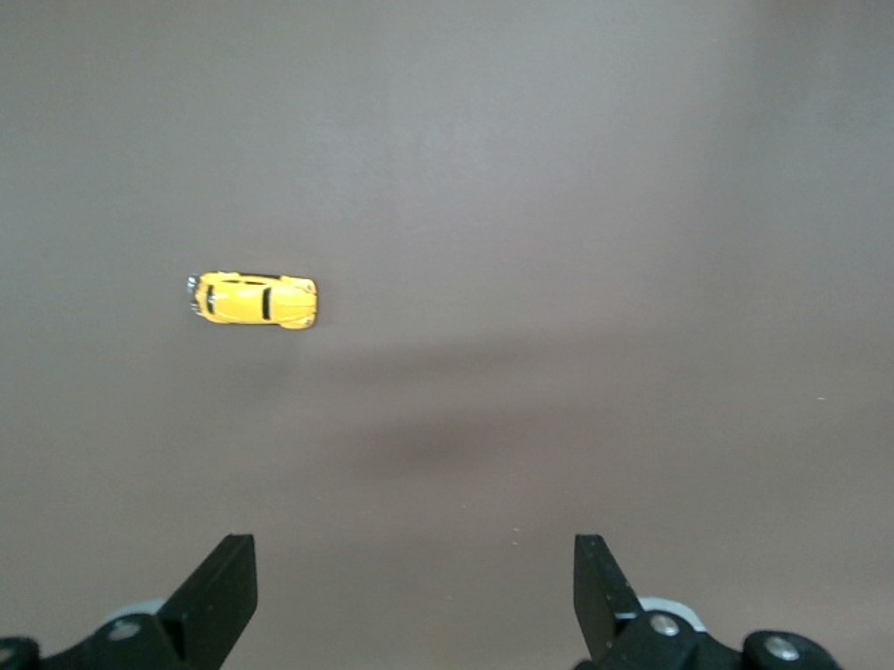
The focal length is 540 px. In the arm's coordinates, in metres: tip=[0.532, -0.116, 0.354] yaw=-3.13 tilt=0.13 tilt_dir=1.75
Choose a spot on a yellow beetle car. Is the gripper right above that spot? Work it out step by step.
Yellow beetle car: pixel (225, 296)
Going straight down, the gripper lands at: (432, 327)
Gap right in the picture: about -0.182 m
Gap up in the picture: about 0.037 m
Picture right, in the arm's axes = (cos(yaw), sin(yaw)) = (cos(-3.13), sin(-3.13)) = (-1.000, -0.012)
Picture up, in the arm's axes = (-sin(yaw), cos(yaw)) = (0.012, -1.000)
Move = gap right * picture right + gap up * picture up = -0.182 * (-1.000, -0.012) + 0.037 * (0.012, -1.000) = (0.182, -0.035) m
New position = tip + move = (0.532, -0.116) + (0.182, -0.035) = (0.714, -0.151) m
Distance to move = sqrt(0.182^2 + (-0.035)^2) = 0.185 m
Lined up (within 0.02 m)? 0.185 >= 0.02, so no
